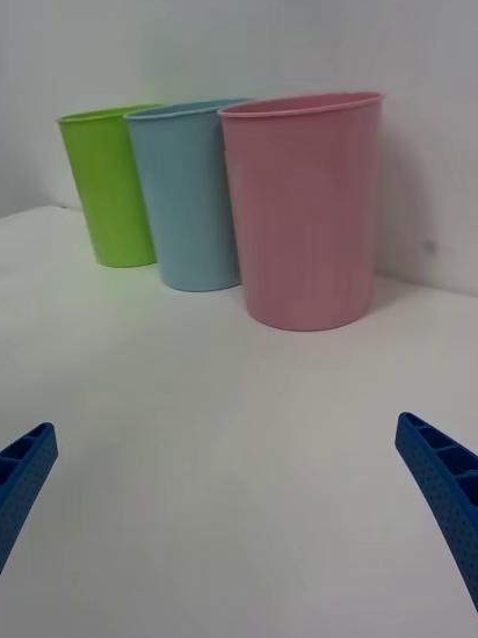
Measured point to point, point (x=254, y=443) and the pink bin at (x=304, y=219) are 0.210 meters apart.
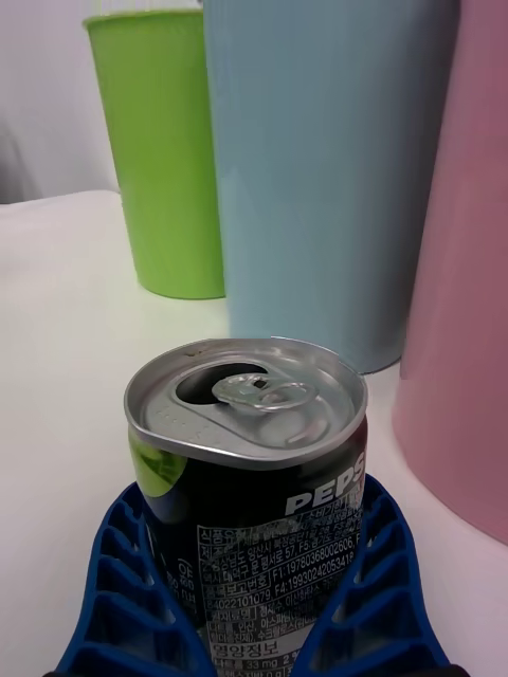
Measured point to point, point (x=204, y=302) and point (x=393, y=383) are 0.197 meters apart.
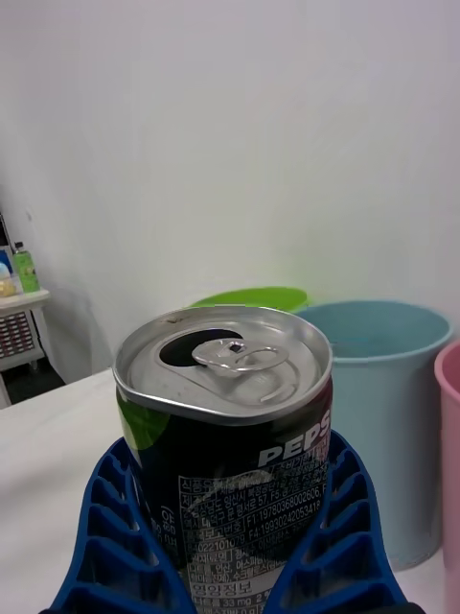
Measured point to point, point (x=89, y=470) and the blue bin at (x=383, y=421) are 0.455 meters apart.
